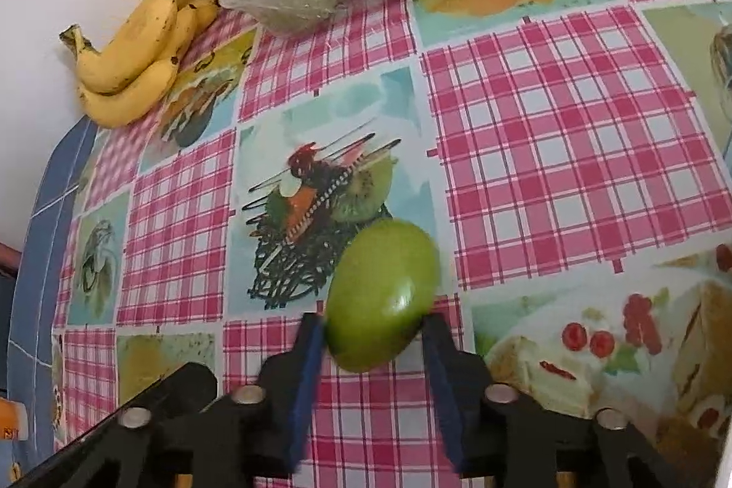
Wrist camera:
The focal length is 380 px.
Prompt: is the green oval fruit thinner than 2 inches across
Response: Yep.

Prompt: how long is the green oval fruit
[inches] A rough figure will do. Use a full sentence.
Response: The longest measurement of the green oval fruit is around 2 inches.

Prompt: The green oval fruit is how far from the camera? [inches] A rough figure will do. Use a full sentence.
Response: The picture puts the green oval fruit at a depth of 4 inches.

